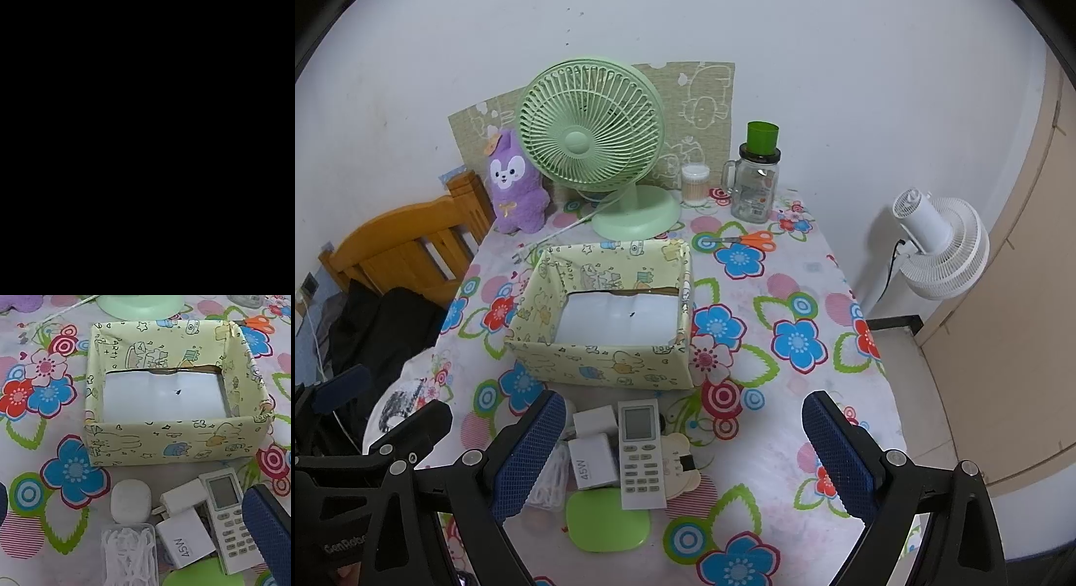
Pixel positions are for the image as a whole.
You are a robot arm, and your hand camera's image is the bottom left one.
Operator: How wide must the gripper open to fit around the white round case at pixel 130,501? Measure in mm. No need to be exact. Tell me briefly.
Robot: Best guess: 46 millimeters.
Operator: So how far is the yellow-green patterned box at pixel 175,443 from the white remote at pixel 227,519? Measure in mm. No need to be exact. Tell me briefly.
Robot: Close to 105 millimeters.
